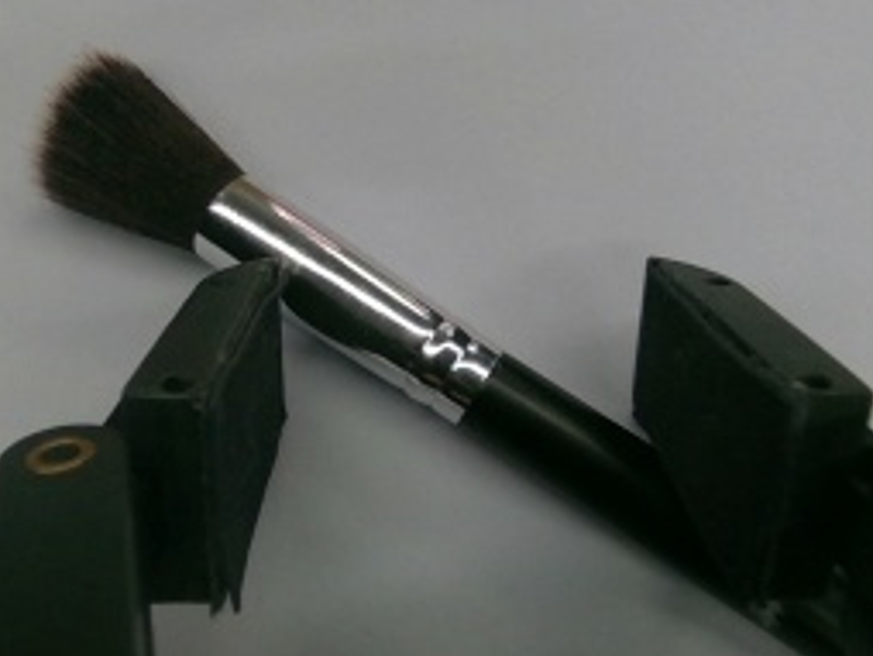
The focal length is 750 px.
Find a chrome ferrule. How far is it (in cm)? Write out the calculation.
Position in the image: (345, 300)
Endpoints: (209, 206), (480, 389)
Span in the image = sqrt((480 - 209)^2 + (389 - 206)^2) = 327 px
Real span: about 4.4 cm
Distance from the camera = focal length * real span / span in the image = 750 * 4.4 / 327 = 10.1 cm
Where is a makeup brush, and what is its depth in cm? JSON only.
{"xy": [135, 166], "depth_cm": 10.4}
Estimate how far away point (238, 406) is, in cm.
7.2
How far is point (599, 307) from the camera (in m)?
0.112
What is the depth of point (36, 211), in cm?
11.9
